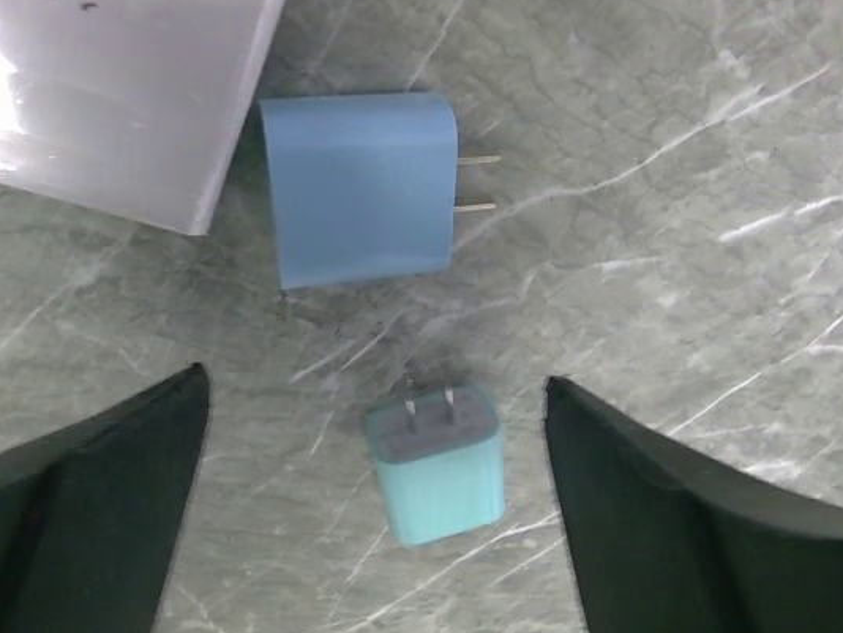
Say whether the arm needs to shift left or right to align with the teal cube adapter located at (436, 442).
Looks like right.
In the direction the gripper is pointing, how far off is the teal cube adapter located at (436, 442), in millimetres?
11 mm more.
